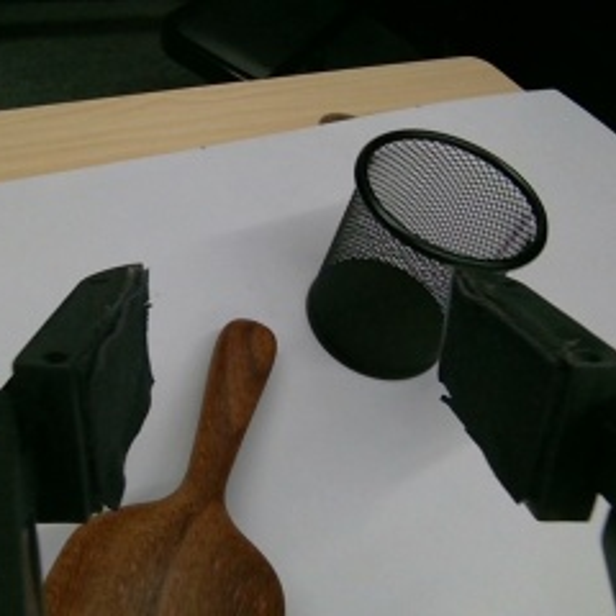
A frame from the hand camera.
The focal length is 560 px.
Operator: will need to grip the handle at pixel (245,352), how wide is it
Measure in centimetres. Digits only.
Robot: 2.1
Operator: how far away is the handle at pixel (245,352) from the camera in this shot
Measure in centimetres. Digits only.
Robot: 26.4
